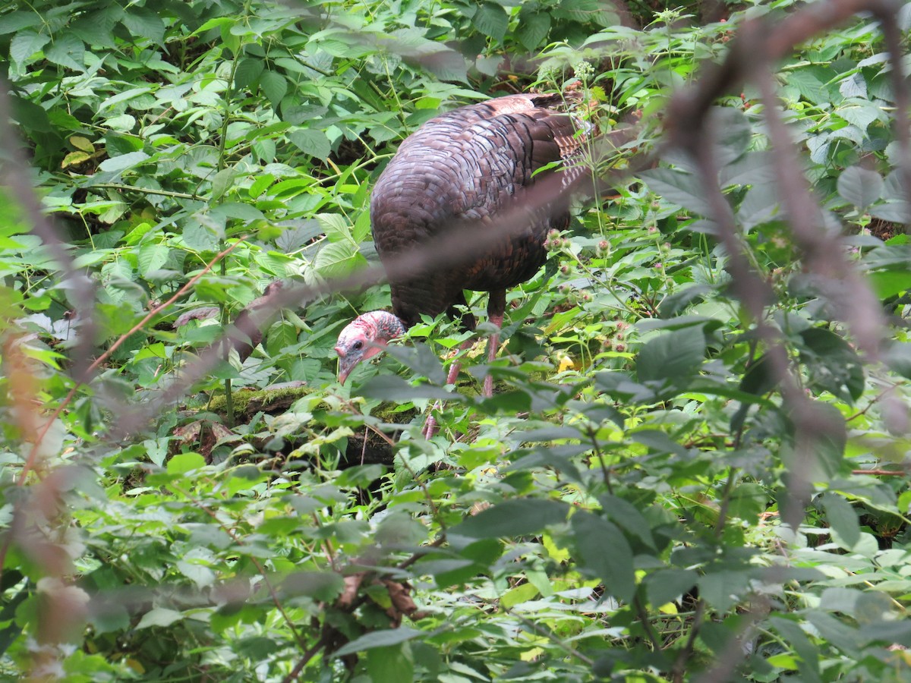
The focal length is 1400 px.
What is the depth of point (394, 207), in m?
2.68
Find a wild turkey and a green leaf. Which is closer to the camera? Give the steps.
Wild turkey: at (461, 199), depth ≈ 268.7 cm
Green leaf: at (513, 518), depth ≈ 126.9 cm
Comparison: 126.9 < 268.7
Closer: green leaf
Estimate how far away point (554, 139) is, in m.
2.96
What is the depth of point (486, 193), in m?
2.74
